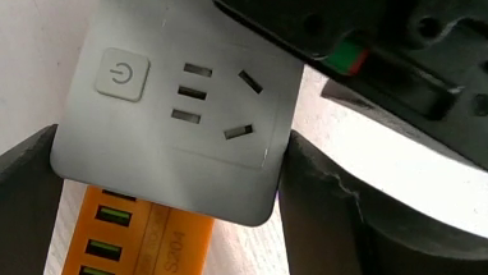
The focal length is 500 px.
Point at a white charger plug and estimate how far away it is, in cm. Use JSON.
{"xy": [182, 102], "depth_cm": 12.9}
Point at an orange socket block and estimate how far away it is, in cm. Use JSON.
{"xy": [136, 256], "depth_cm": 15.2}
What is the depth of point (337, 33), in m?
0.076
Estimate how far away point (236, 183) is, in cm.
12.6
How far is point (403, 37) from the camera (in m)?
0.076
